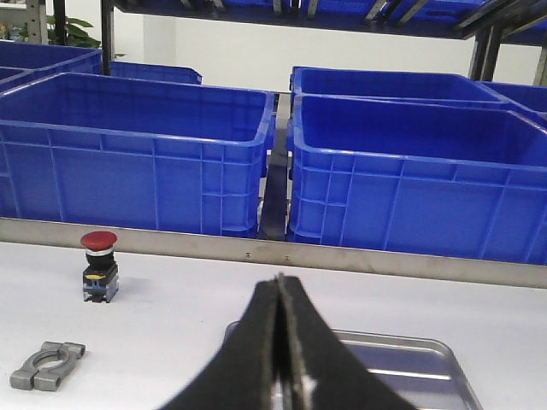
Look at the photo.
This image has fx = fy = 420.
gripper pushed 200 mm where it points... still short of the tray at (410, 364)? yep
the move, not forward, that aims the claw at the tray at (410, 364)? right: 134 mm / down: 235 mm
